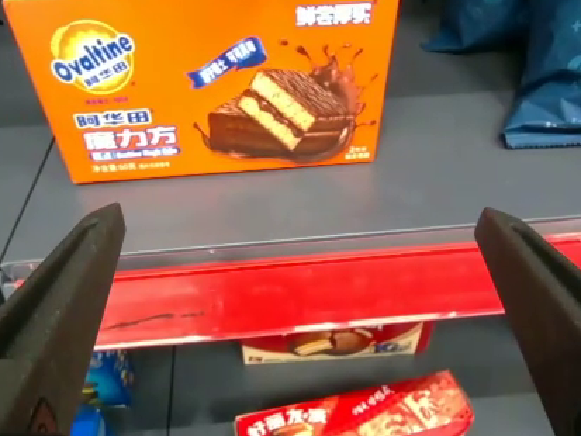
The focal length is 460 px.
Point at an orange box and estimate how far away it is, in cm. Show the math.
Pixel: (206, 78)
Edge pixels: (34, 82), (386, 82)
Apparent size = 386 - 34 = 352 px
Physical size: about 17.0 cm
Distance from the camera = focal length * physical size / apparent size = 460 * 17.0 / 352 = 22.2 cm
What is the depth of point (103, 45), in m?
0.208
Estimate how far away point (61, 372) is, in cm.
8.3
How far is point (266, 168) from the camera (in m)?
0.260
